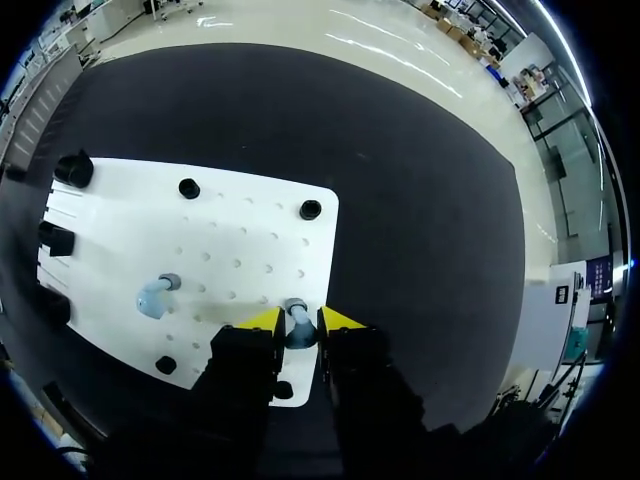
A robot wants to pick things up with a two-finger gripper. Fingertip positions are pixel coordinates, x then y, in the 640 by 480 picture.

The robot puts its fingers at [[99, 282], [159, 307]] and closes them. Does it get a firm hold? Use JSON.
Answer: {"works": false, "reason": "finger_hits_object"}

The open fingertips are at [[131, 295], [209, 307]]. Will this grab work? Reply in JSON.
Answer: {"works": true}

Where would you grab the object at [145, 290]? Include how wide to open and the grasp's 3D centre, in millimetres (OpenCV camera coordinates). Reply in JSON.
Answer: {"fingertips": [[135, 302], [204, 288]], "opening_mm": 53, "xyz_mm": [-86, 38, 104]}

